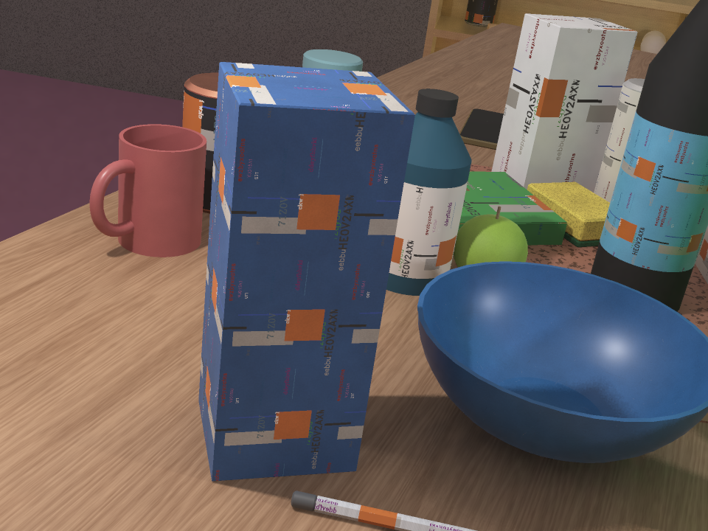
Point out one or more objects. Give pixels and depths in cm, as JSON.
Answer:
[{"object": "bowl", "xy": [563, 360], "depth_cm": 57.9}]

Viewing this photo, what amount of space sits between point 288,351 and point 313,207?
3.02 inches

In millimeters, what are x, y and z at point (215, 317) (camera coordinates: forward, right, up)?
(429, -69, -26)

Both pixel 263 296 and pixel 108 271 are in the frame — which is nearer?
pixel 263 296

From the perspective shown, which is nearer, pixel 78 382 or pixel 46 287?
pixel 78 382

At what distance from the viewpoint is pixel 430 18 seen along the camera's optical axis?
2.045m

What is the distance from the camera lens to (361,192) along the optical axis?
0.389 metres

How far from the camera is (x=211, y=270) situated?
0.447m

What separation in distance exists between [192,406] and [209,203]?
28.4 centimetres

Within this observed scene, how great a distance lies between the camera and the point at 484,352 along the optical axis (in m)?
0.571

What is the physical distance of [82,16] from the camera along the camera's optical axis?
3189 millimetres

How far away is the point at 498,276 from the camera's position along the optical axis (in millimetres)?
584

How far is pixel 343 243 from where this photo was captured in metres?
0.399

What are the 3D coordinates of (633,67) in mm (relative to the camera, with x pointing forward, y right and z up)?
(1655, 542, 384)

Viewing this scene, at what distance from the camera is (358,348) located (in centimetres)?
42.8

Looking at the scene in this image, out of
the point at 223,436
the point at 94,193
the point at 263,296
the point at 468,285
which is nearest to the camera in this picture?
the point at 263,296

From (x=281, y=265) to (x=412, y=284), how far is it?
0.903ft

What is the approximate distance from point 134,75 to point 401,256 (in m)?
2.836
